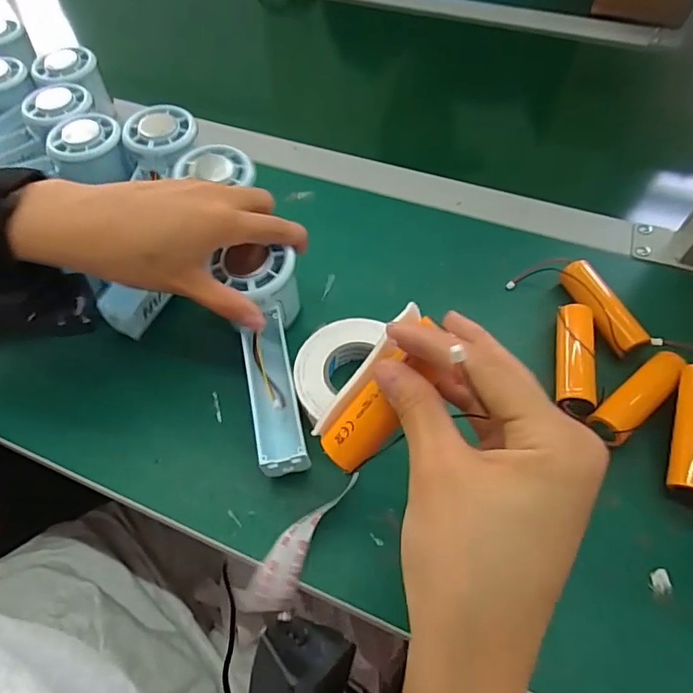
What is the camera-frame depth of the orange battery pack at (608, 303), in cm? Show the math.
Opposite edges: (566, 264), (636, 349)
Actual size across the view ≈ 7.4 cm
Size in the image = √((636 − 566)² + (349 − 264)²) = 110 px
Focal length ≈ 510 px
Distance from the camera = focal length × actual size ÷ size in the image = 510 × 7.4 ÷ 110 = 34.3 cm
